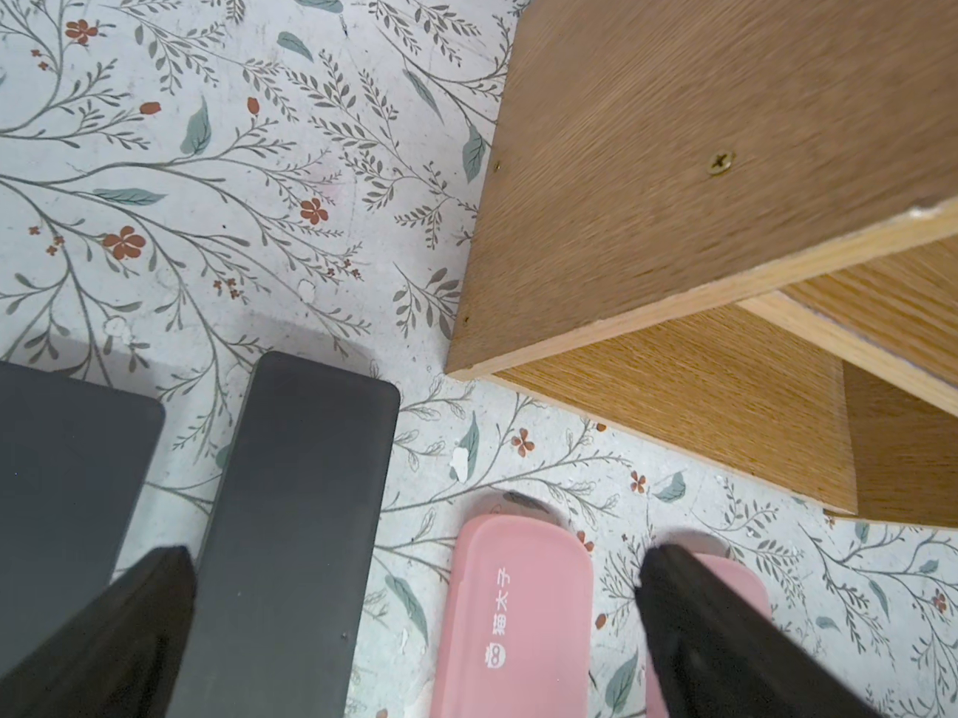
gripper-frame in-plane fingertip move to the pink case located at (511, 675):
Right 0.037 metres, then down 0.164 metres.
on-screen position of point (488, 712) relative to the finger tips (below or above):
Below.
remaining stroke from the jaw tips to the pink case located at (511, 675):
0.067 metres.
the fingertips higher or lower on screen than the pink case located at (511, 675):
Higher.
